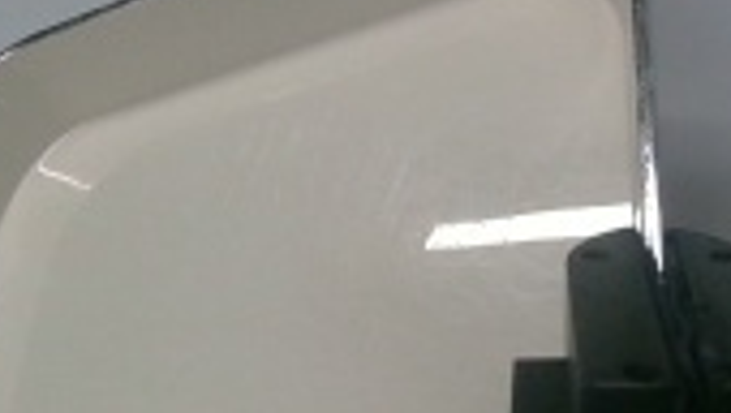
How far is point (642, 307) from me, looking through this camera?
About 86 mm
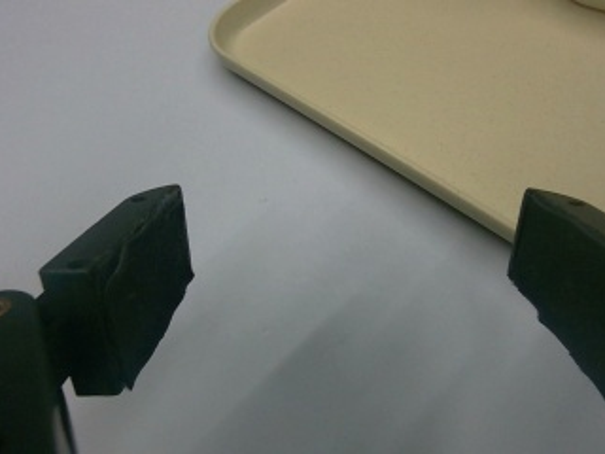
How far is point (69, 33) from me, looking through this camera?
About 259 mm
